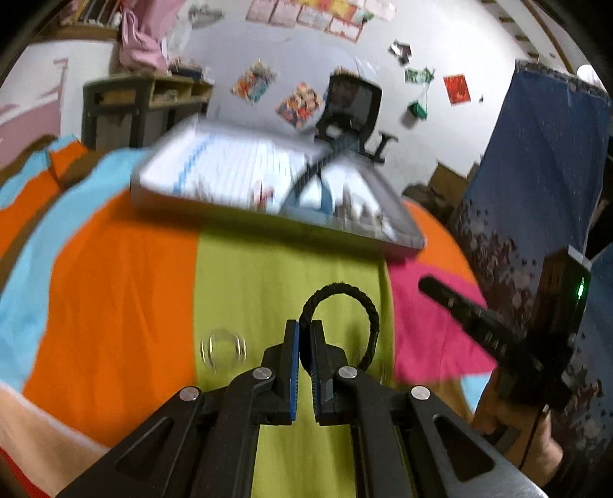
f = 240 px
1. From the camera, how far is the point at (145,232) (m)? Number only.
0.188
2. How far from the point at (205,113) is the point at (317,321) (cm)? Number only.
211.0
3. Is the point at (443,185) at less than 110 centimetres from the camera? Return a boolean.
False
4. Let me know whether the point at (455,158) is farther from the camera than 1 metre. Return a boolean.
True
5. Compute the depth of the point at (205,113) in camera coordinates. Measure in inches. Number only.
60.9
